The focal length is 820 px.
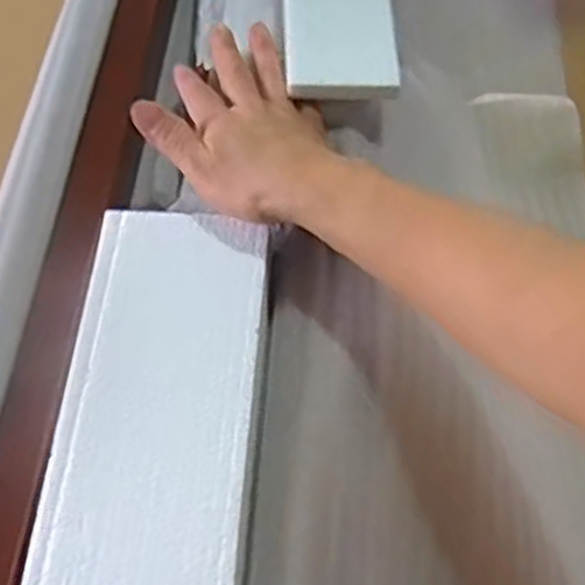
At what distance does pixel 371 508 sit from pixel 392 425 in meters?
0.045

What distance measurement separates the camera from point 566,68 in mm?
732

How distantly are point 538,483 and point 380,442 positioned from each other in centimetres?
11.0

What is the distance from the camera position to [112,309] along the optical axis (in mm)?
442

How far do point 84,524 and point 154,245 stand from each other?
15.2 centimetres

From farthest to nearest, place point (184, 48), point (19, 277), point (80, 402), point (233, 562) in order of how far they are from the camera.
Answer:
point (184, 48), point (19, 277), point (80, 402), point (233, 562)

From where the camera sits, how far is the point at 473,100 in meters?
0.708

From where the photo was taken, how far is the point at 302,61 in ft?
1.626

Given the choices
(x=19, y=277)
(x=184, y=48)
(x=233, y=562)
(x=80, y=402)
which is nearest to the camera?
(x=233, y=562)

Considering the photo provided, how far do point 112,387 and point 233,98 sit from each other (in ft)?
0.621

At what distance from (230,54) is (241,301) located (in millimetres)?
170

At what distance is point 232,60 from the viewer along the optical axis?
0.508m

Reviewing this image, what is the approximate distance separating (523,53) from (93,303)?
49.5 centimetres

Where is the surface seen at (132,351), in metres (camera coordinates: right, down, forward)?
(-0.083, 0.030, 0.430)

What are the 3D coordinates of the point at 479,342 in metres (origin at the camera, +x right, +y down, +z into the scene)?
(0.085, 0.022, 0.367)

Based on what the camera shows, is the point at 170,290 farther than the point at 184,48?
No

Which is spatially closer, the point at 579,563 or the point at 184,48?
the point at 579,563

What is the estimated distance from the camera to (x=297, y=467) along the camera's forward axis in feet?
1.333

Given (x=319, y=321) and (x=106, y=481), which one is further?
(x=319, y=321)

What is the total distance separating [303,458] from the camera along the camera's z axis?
409 mm

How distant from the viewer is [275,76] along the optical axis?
50.0 centimetres

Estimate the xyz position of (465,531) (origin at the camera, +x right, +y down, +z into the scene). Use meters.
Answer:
(0.092, 0.127, 0.437)

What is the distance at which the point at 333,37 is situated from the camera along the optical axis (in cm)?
50.4
